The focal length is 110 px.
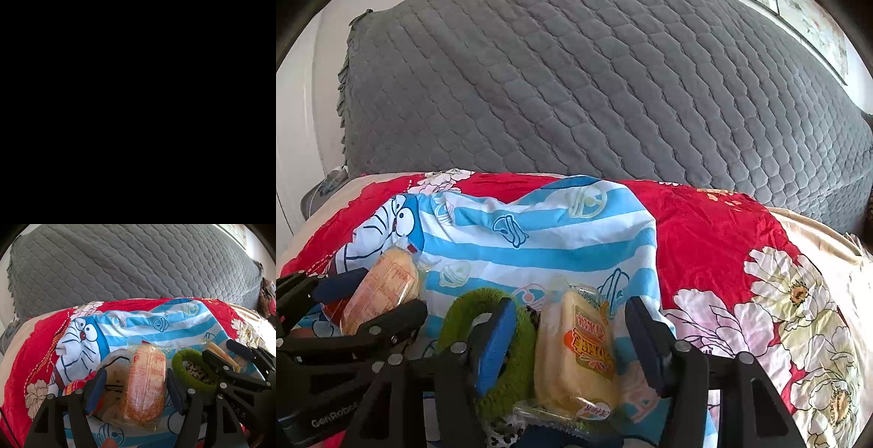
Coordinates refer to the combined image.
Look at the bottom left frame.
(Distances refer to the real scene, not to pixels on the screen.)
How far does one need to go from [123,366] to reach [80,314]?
238 mm

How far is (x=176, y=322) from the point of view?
0.655 ft

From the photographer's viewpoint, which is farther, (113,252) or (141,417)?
(113,252)

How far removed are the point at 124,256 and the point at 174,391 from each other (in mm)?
430

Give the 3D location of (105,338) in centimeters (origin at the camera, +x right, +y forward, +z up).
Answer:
(-6.1, 20.3, 0.7)

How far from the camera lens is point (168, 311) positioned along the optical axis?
0.211 meters

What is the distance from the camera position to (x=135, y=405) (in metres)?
0.084

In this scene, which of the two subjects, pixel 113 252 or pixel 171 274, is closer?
pixel 113 252

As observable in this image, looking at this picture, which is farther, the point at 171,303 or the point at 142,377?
the point at 171,303

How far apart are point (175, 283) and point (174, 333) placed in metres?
0.307

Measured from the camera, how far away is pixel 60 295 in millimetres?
331

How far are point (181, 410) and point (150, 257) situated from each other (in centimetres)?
45.6

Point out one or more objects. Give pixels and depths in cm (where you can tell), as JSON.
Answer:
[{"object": "green fuzzy ring", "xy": [191, 370]}, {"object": "blue-striped cartoon cloth", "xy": [138, 327], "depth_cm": 21.0}, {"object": "orange-printed snack pack", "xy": [145, 387], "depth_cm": 9.2}, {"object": "small red packet", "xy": [74, 386], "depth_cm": 9.8}, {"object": "grey quilted cover", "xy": [138, 267], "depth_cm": 33.3}, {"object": "clear plastic wrapper", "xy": [114, 372]}]

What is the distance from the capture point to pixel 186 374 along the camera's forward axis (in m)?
0.117

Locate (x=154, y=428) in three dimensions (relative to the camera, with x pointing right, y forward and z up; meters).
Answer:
(0.018, 0.079, -0.087)

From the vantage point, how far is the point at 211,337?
18.1 centimetres

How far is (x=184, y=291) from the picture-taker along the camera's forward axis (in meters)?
0.411

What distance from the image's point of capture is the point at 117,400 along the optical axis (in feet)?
0.362
